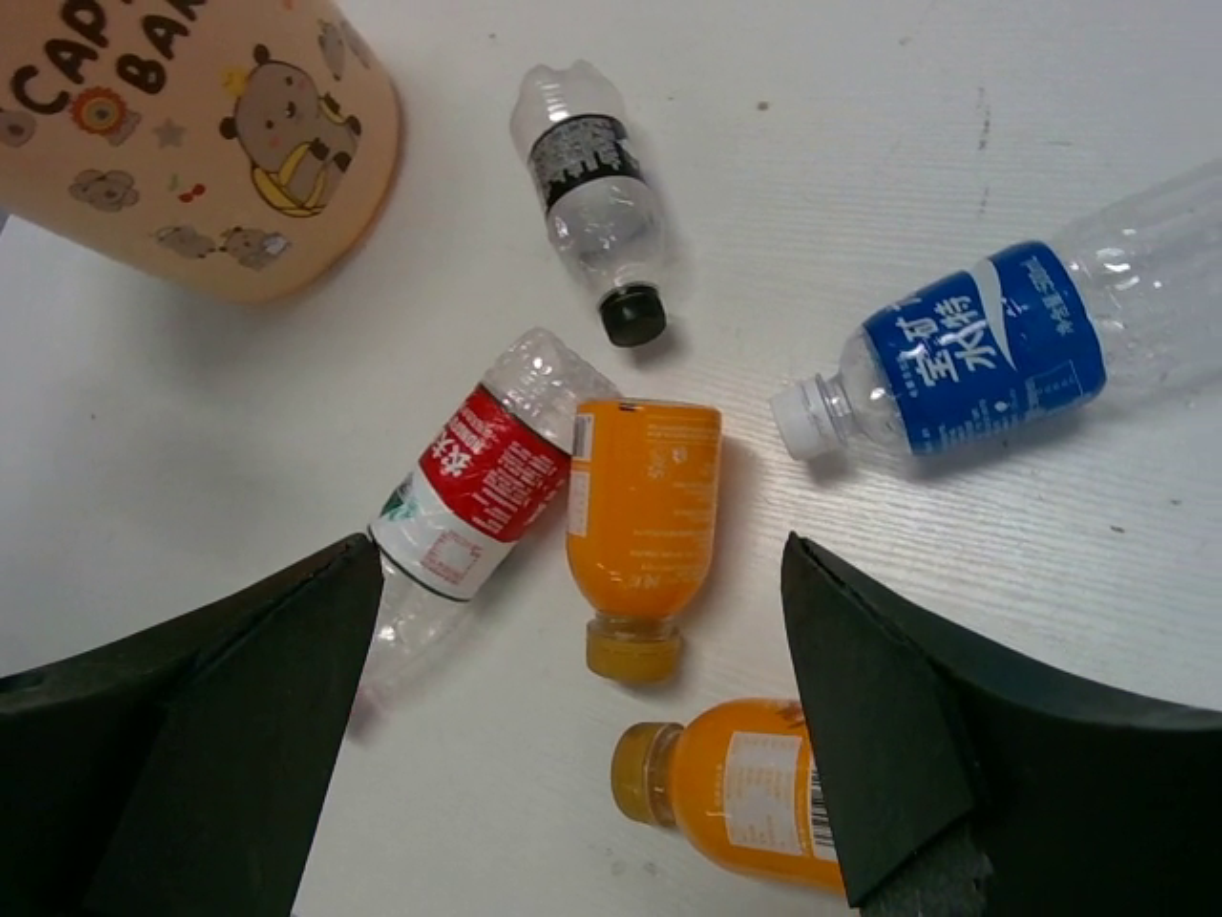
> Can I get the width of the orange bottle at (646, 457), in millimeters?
60 millimeters.
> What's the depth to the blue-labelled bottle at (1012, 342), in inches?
10.2 inches.
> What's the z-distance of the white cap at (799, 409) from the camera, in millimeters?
300 millimeters.
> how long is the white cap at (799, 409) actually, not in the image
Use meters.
0.029 meters.
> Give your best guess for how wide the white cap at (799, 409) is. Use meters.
0.019 meters.
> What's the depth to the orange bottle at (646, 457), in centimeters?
29.7 centimeters.
